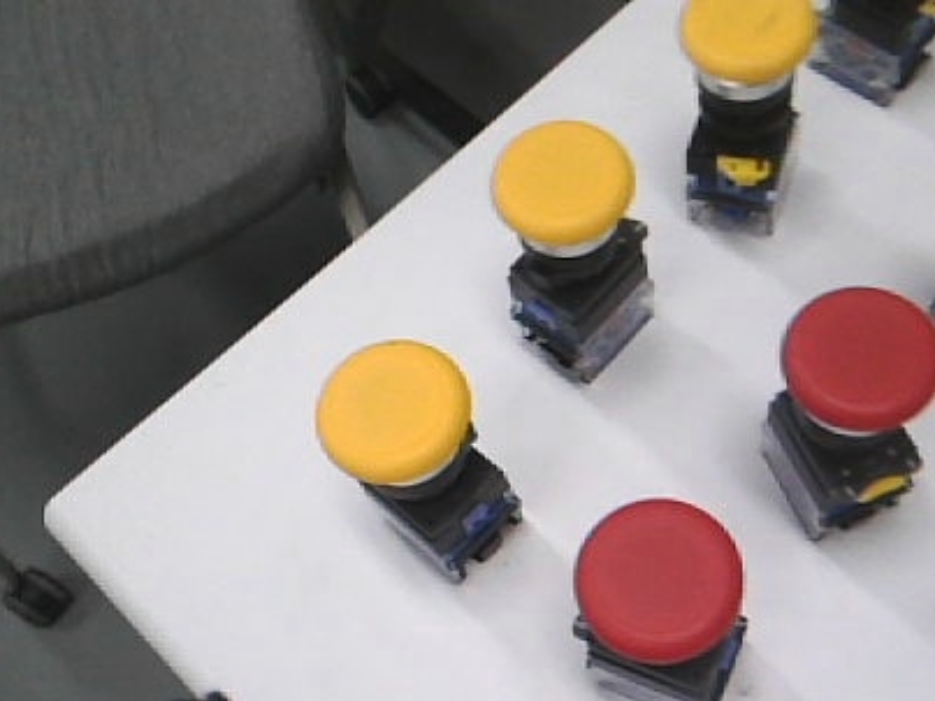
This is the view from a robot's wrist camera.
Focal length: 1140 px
1. Hit the red button at (657,579) sideways toward the nearest side edge of the frame. Which way is that, right or left?
right
2. Suppose the red button at (657,579) stays put and the yellow button at (395,407) gets nudged away from it. Seen from the camera, does the yellow button at (395,407) slide left or right?
left
3. If this photo were turned upside down, which would then appear higher in it: the red button at (657,579) or the yellow button at (395,407)?
the red button
